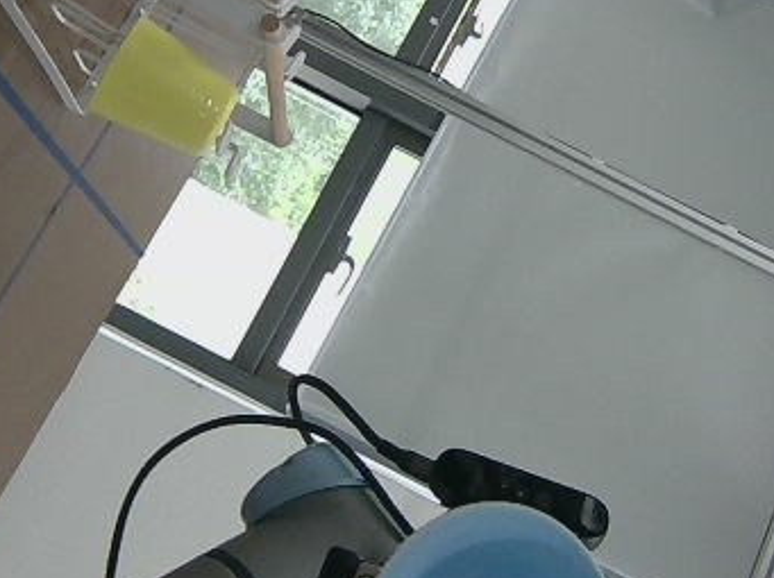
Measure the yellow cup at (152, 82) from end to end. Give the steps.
Actual span ≈ 8.3 cm
Opposite edges: (110, 61), (226, 119)
Span in the image = √((226 − 110)² + (119 − 61)²) = 130 px
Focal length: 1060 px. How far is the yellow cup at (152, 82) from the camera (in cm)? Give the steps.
Distance from the camera = focal length × actual span ÷ span in the image = 1060 × 8.3 ÷ 130 = 67.7 cm
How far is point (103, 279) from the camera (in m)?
1.262
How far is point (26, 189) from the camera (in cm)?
89.6
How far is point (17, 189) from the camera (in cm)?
88.0
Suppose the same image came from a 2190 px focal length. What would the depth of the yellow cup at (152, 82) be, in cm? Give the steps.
Distance from the camera = focal length × actual span ÷ span in the image = 2190 × 8.3 ÷ 130 = 139.8 cm
